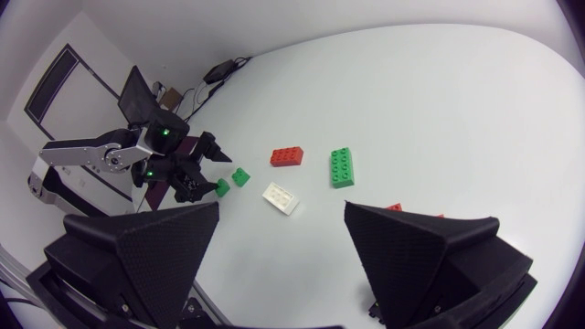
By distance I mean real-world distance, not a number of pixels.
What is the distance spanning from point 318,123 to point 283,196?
178 mm

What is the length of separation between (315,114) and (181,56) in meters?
1.400

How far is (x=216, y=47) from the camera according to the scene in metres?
1.080

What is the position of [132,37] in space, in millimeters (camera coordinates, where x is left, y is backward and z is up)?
(1438, -1343, 1111)

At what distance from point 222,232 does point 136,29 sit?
1873 millimetres

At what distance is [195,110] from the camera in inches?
39.91

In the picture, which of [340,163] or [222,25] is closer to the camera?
[340,163]

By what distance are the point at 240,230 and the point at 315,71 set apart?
470 millimetres

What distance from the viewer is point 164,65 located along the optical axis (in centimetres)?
159.8

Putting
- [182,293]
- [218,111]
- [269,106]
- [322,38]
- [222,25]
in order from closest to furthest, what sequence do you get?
[182,293]
[269,106]
[322,38]
[218,111]
[222,25]

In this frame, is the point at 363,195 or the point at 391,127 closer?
the point at 363,195

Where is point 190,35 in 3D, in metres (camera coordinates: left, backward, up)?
(0.593, -1.061, 0.750)

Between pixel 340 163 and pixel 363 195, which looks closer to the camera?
pixel 363 195

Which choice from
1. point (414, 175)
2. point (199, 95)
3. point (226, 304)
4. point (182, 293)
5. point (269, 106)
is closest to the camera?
point (182, 293)

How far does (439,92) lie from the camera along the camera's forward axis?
0.302 meters

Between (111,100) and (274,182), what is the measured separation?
2.581 m

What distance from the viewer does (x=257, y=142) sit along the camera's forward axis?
1.723 feet

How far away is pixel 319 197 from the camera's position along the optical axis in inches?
13.11

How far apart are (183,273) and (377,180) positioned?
0.290 metres

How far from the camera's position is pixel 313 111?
0.472 meters

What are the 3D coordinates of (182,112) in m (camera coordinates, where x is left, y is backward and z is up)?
(0.652, -1.198, 0.263)

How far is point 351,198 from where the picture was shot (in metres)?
0.301

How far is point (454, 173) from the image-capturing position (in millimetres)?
221
